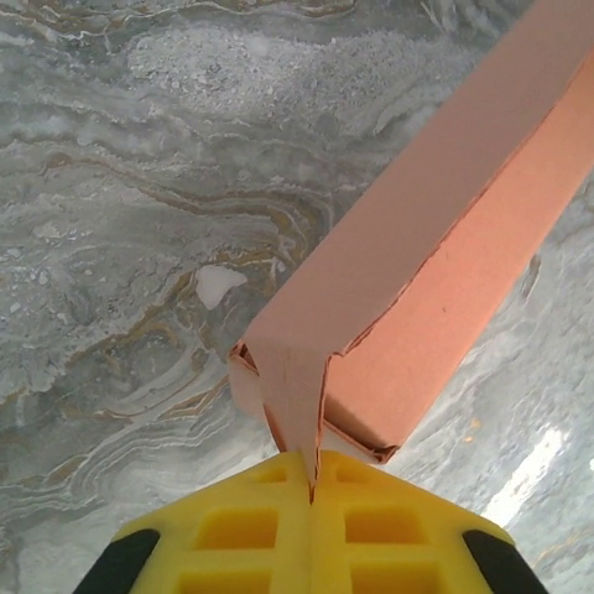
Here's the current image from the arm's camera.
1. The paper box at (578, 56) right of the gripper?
Yes.
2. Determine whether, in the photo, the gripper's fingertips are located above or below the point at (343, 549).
Above.
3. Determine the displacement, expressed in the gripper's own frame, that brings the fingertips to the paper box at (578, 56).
Right: 6.5 cm, up: 7.4 cm, forward: 6.3 cm.
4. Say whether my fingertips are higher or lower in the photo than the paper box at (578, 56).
Lower.
